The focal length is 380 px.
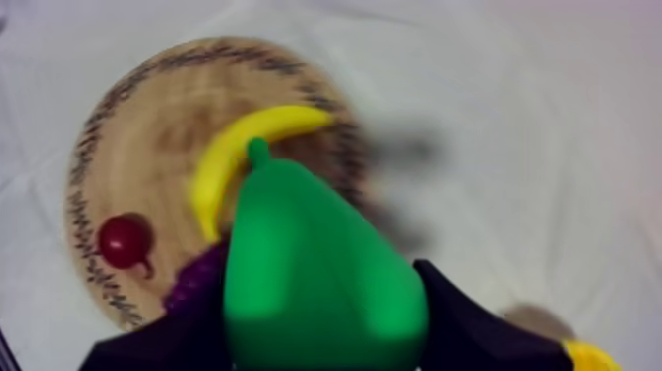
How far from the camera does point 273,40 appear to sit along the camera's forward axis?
35.7cm

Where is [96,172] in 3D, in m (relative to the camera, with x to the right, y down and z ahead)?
(-0.242, -0.015, 0.322)

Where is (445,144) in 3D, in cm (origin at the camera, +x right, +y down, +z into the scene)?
(9.9, -4.0, 35.3)

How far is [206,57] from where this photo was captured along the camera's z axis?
0.346 meters

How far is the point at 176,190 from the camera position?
1.088ft

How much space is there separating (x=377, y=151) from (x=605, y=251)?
282 millimetres

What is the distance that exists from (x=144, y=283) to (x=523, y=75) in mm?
439

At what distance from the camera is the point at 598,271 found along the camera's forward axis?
34.6 centimetres

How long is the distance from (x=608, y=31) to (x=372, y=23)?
33.4 cm

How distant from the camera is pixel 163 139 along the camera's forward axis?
0.336 meters

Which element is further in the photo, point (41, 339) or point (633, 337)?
point (633, 337)

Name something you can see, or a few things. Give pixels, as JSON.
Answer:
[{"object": "pear", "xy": [315, 276]}]

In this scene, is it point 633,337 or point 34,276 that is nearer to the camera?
point 34,276

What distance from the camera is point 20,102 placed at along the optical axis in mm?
330

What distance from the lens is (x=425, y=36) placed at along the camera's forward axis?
1.205 feet

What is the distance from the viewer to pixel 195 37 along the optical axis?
35.3 cm

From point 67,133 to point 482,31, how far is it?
463 millimetres

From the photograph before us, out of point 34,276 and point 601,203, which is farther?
point 601,203
